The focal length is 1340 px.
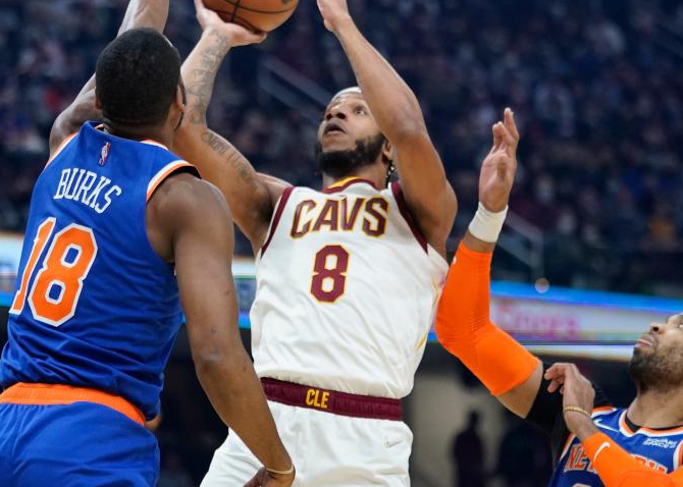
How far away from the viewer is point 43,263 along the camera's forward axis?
346 cm

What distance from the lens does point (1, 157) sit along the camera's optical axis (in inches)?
496

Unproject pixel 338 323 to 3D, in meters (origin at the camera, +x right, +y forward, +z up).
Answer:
(-0.01, 4.71, -0.28)

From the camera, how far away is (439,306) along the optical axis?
4.92 meters

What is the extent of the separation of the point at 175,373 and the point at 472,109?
620 centimetres

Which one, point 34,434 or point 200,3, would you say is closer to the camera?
point 34,434

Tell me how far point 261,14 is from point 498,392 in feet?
5.55

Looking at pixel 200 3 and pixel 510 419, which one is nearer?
pixel 200 3

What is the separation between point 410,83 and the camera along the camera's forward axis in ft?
59.9

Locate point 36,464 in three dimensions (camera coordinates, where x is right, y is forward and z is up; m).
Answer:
(-0.74, 3.23, -0.53)

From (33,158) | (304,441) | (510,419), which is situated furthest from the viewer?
(510,419)

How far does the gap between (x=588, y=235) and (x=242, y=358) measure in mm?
13193

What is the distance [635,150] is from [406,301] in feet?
47.8

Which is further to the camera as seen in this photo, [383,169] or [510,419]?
[510,419]

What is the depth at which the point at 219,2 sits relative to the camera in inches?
202

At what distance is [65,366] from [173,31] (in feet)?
44.6

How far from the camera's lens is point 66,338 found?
3372 mm

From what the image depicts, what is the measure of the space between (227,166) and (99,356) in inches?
70.6

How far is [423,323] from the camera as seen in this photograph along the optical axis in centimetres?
494

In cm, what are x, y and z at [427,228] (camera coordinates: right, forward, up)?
(32, 495, 5)

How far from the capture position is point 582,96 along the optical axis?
65.7ft

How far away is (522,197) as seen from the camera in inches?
665

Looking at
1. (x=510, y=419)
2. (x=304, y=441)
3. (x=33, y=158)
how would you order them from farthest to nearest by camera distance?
1. (x=510, y=419)
2. (x=33, y=158)
3. (x=304, y=441)
